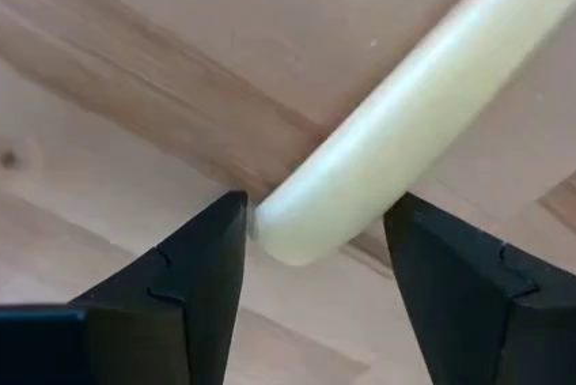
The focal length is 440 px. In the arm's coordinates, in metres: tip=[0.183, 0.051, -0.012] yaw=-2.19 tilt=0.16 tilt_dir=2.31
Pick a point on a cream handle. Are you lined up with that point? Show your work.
Cream handle: at (462, 45)
Going straight down, the gripper lands at: (324, 211)
Offset right in the image: about 0.024 m
Offset up in the image: about 0.043 m
Image right, in the arm's axes = (cos(yaw), sin(yaw)) = (cos(-2.19), sin(-2.19)) = (-0.580, -0.814)
Image up, in the arm's axes = (-sin(yaw), cos(yaw)) = (0.814, -0.580)
Move = offset right * image right + offset up * image up = 0.024 * (-0.580, -0.814) + 0.043 * (0.814, -0.580) = (0.021, -0.044) m
Goal = tip + move = (0.183, 0.051) + (0.021, -0.044) = (0.204, 0.007) m
Length of the move = sqrt(0.021^2 + (-0.044)^2) = 0.049 m
Lined up (within 0.02 m)? 0.049 >= 0.02, so no
